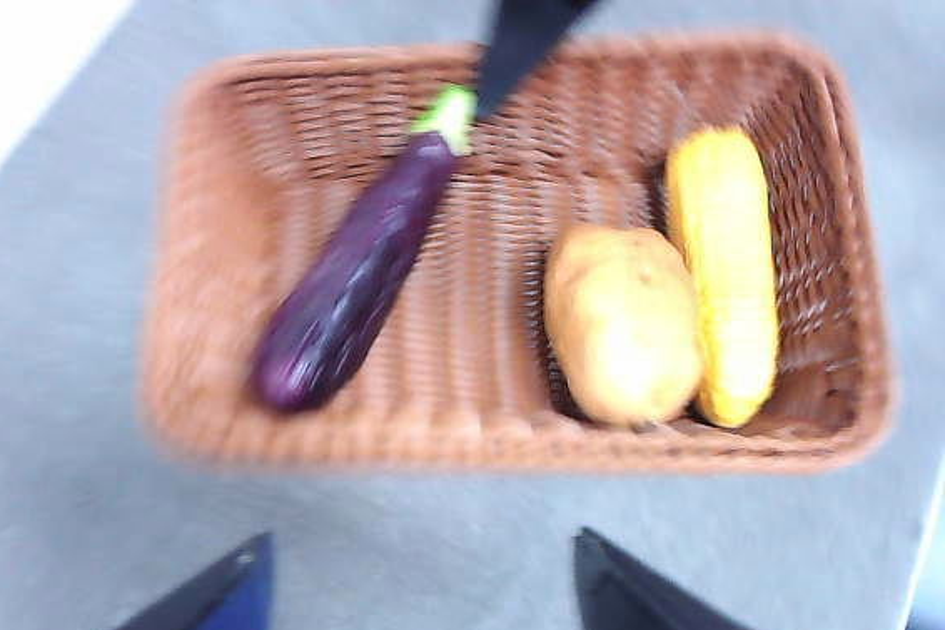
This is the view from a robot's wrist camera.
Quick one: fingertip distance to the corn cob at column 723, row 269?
It measures 0.265 m.
